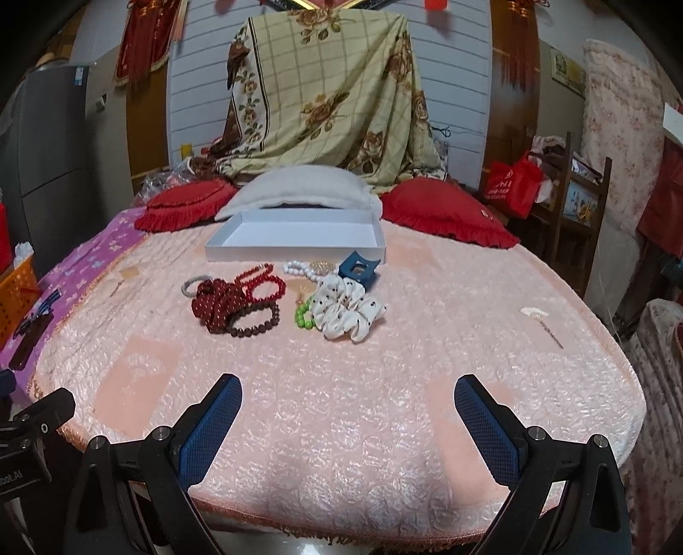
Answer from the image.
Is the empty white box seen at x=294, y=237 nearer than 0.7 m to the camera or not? yes
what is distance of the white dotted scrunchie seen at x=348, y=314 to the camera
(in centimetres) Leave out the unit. 29.9
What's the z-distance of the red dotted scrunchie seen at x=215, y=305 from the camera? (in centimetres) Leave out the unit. 30.0
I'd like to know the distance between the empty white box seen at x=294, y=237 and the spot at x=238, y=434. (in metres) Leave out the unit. 0.424
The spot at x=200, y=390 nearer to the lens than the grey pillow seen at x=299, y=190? yes
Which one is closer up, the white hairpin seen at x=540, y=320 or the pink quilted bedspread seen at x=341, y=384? pink quilted bedspread
